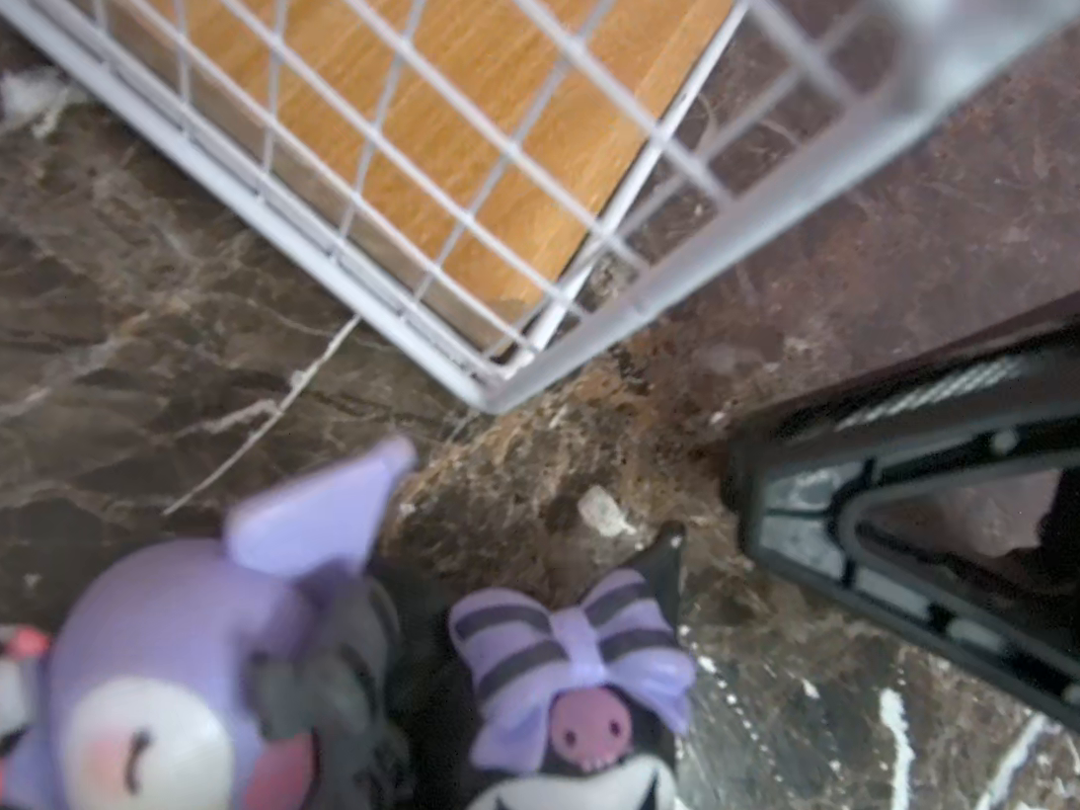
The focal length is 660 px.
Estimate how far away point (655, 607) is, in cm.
9.1
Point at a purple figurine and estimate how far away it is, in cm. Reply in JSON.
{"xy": [559, 716], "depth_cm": 8.3}
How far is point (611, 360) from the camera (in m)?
0.125
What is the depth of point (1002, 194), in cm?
17.4
